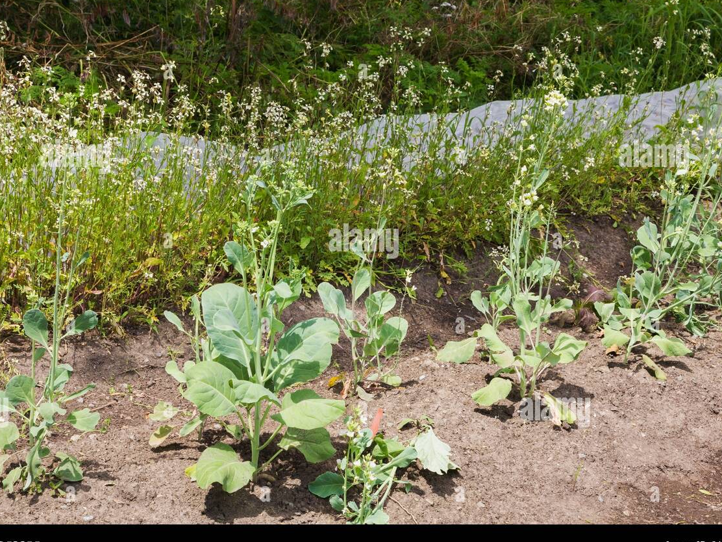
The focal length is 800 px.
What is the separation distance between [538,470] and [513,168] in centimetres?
229

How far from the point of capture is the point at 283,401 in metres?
2.51

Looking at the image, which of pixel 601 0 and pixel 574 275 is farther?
pixel 601 0

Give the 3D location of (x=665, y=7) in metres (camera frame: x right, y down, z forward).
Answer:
(2.67, -2.31, 7.06)

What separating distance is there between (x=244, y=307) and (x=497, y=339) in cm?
112

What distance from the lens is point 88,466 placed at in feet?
8.78

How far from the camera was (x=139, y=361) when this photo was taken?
3.46 m

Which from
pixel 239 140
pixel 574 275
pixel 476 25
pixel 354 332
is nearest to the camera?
pixel 354 332

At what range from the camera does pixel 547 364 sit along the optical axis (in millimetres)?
3236

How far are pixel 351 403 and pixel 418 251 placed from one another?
139cm

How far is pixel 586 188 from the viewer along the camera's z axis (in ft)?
16.2

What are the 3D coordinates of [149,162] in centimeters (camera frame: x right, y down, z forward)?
(-106, -54, 405)

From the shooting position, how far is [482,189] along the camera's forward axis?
15.0ft

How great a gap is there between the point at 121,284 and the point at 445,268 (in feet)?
5.67

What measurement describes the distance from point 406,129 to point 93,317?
2593 millimetres

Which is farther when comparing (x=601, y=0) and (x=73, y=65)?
(x=601, y=0)

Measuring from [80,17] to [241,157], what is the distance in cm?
241

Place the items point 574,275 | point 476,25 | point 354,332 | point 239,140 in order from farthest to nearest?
point 476,25, point 239,140, point 574,275, point 354,332

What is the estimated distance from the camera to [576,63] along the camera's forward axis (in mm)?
6863

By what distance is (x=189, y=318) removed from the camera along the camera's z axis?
372 centimetres

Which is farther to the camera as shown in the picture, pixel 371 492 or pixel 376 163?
pixel 376 163

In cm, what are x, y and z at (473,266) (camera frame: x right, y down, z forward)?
(61, -2, 441)

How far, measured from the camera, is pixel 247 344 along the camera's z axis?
257cm
